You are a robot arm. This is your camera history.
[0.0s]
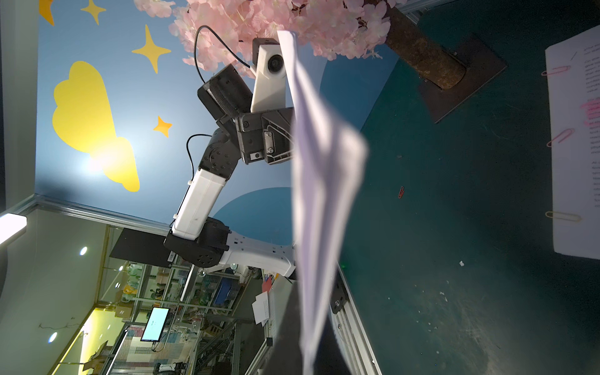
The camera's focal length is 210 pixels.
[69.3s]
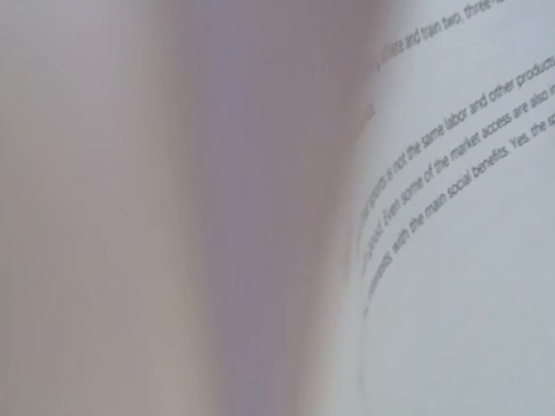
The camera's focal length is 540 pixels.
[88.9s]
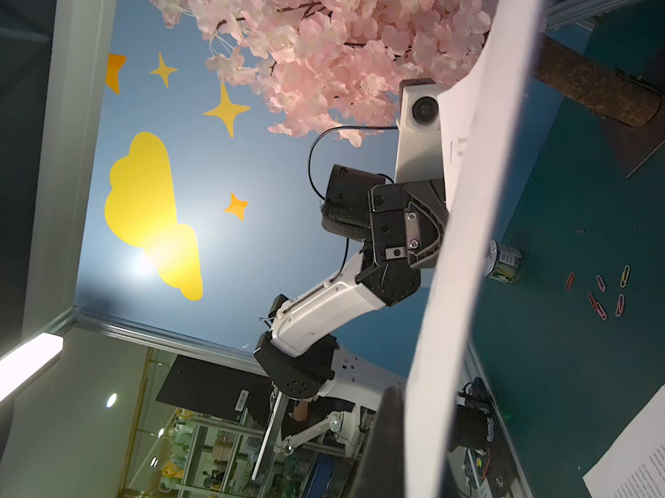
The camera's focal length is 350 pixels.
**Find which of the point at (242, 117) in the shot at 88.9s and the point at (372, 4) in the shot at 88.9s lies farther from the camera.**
point at (242, 117) in the shot at 88.9s

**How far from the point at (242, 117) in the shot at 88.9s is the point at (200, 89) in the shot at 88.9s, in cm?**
10.2

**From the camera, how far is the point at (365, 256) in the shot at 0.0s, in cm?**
56.5

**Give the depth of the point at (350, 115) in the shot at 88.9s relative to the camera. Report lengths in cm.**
47.4

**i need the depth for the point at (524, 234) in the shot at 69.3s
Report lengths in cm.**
11.7

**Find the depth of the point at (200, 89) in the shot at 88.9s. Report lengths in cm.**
81.1

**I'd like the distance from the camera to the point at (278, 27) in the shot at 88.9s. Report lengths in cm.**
38.9

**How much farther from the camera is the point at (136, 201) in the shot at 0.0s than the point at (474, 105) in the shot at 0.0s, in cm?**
37.5

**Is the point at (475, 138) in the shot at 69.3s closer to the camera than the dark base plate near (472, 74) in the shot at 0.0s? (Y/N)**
Y

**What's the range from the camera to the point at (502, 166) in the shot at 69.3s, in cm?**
12.1

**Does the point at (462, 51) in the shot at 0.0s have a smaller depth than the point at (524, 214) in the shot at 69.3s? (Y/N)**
N

